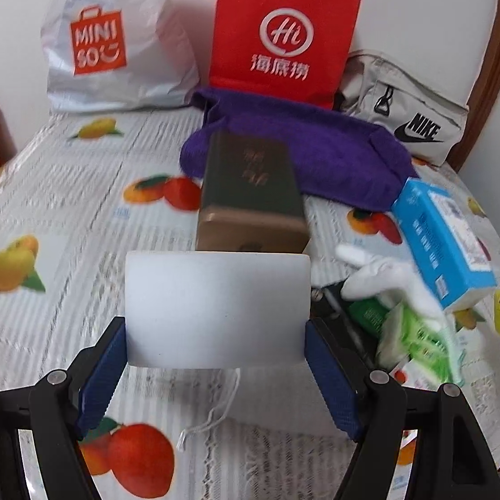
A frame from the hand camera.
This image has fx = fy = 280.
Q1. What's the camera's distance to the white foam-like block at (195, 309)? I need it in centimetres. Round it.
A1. About 10 centimetres.

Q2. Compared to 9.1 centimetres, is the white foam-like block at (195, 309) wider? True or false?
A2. false

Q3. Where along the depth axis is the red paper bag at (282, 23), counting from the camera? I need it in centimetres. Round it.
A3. It's roughly 31 centimetres from the lens.

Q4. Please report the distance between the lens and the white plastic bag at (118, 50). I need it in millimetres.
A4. Roughly 282 millimetres from the viewpoint.

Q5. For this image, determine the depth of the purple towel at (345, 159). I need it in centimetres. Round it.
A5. Around 37 centimetres.

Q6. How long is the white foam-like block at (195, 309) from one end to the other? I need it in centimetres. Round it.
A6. Around 8 centimetres long.

